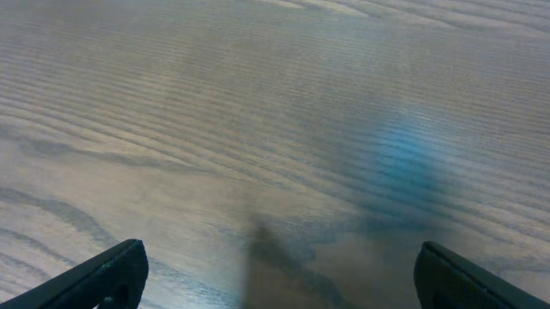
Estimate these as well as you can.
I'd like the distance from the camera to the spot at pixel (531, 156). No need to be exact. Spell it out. one hundred eighty-nine millimetres
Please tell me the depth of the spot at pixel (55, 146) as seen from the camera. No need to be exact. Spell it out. two hundred twenty-eight millimetres
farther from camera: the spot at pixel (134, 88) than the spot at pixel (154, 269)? yep
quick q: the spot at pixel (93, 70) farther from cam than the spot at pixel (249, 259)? yep
